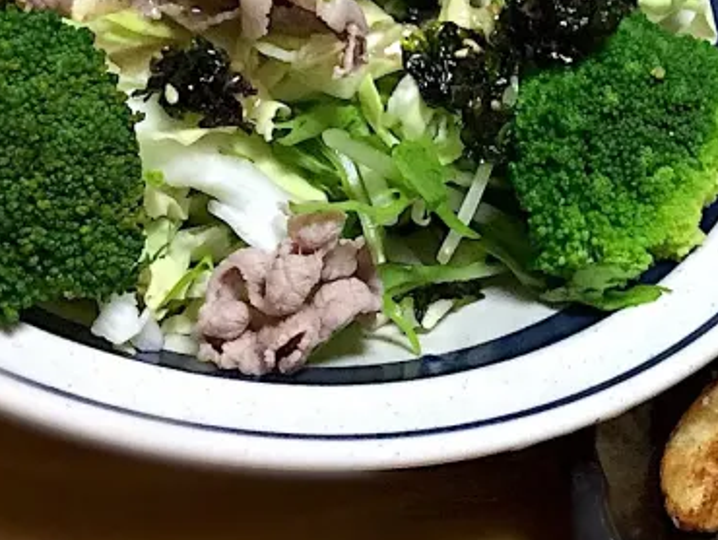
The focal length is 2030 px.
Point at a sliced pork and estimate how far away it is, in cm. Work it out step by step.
Position in the image: (286, 298)
Endpoints: (198, 354), (365, 247)
Apparent span = √((365 - 198)² + (354 - 247)²) = 198 px
True span ≈ 3.4 cm
Depth = focal length · true span / apparent span = 2030 · 3.4 / 198 = 34.9 cm
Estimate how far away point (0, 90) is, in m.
0.337
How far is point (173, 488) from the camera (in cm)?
35.9
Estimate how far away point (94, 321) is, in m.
0.339
